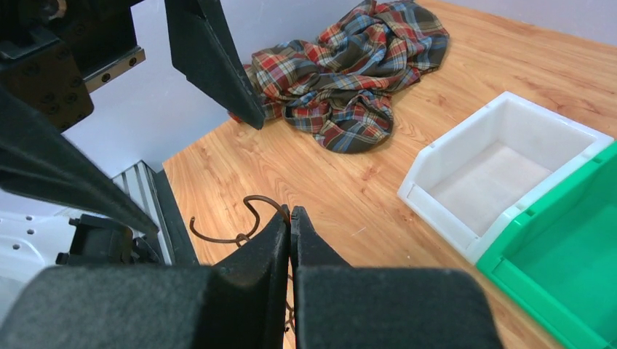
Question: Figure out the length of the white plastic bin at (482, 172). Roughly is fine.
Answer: That's around 0.19 meters.

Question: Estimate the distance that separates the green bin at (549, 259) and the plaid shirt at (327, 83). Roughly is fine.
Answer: Estimated: 0.38 meters.

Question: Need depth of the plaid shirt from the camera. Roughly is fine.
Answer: Depth: 0.52 meters.

